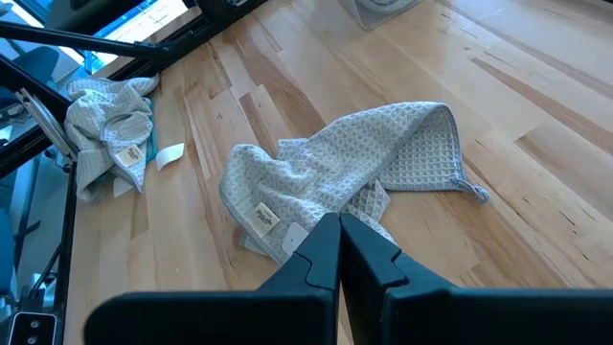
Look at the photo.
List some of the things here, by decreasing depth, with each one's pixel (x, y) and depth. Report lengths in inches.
black metal frame: [150, 59], 23.6 in
gray waffle towel: [105, 118], 19.3 in
gray waffle towel: [350, 164], 12.4 in

